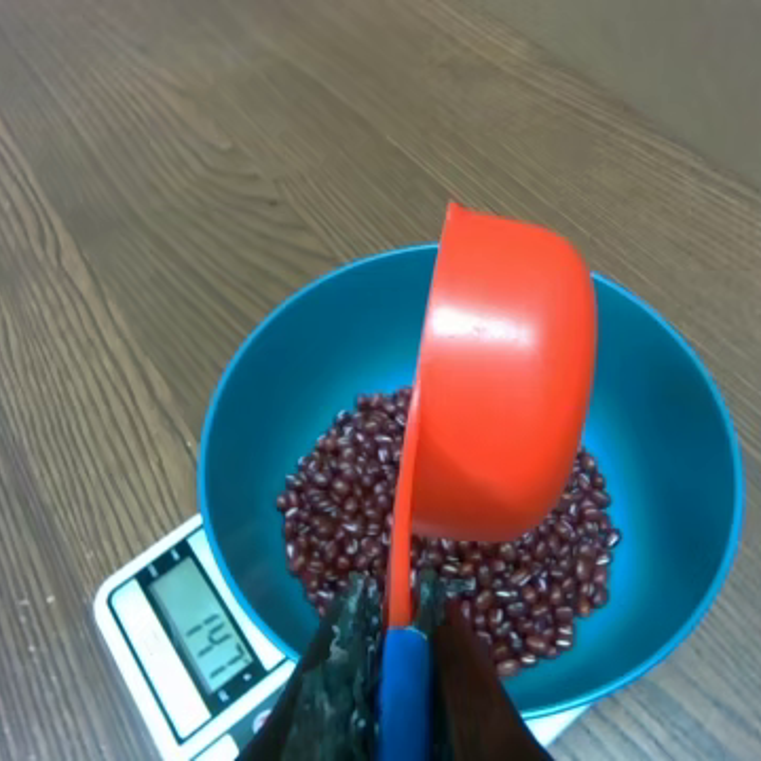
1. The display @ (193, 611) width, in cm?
2.0 centimetres
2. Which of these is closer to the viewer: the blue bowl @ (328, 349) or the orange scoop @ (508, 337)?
the orange scoop
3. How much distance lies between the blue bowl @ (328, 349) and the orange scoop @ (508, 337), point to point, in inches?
6.4 inches
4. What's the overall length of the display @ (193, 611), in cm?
5.0 centimetres
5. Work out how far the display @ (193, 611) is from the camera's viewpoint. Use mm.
270 millimetres
